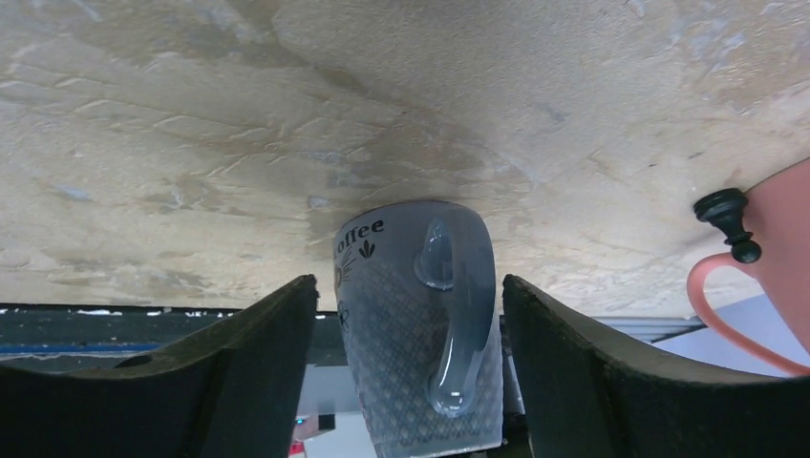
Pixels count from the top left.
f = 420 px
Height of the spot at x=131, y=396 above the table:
0.073 m.
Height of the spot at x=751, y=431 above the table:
0.088 m.
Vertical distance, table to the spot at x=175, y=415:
0.074 m.
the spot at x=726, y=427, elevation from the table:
0.087 m.
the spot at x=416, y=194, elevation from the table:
0.000 m.
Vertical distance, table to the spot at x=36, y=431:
0.077 m.
